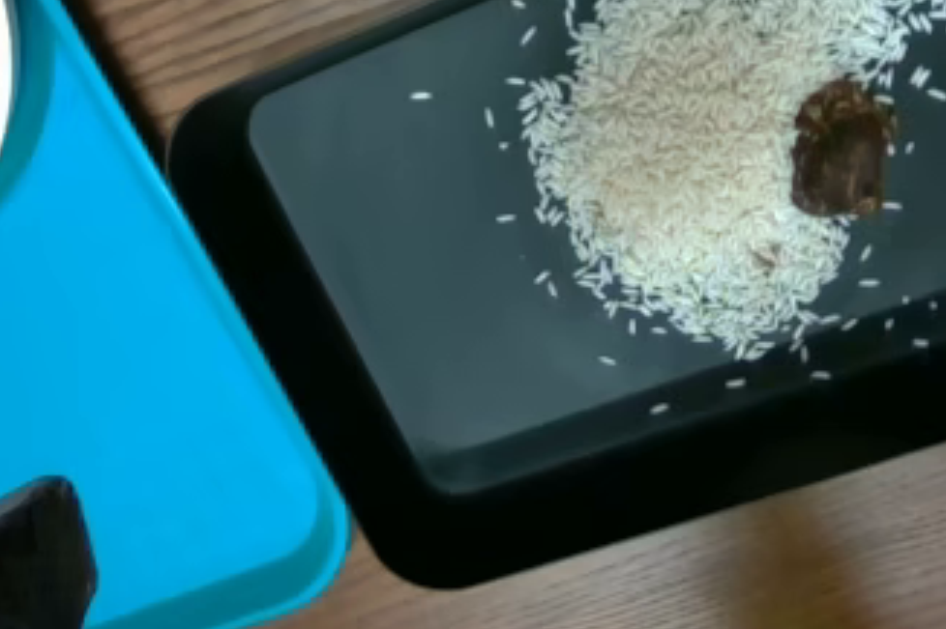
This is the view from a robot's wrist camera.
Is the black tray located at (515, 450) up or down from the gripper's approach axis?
down
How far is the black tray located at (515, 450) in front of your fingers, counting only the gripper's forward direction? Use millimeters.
207
